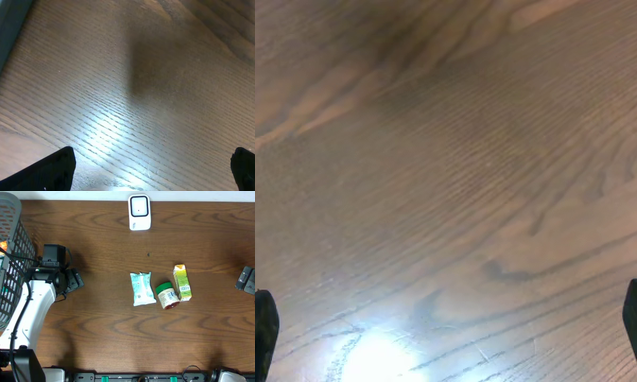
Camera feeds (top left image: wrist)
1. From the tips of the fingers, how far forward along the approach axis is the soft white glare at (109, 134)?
Along the tool axis, the soft white glare at (109, 134) sits beyond the tool tip by 3.3 in.
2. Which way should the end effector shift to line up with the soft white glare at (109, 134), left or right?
Measured against the claw, the soft white glare at (109, 134) lies left.
